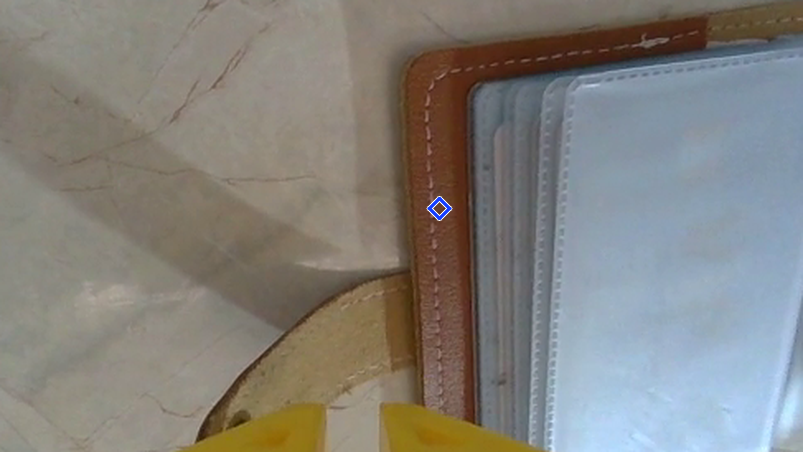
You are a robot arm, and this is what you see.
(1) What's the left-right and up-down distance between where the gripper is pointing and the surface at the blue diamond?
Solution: right 1.5 cm; up 1.9 cm
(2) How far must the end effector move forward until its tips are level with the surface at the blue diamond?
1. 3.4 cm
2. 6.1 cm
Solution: 1
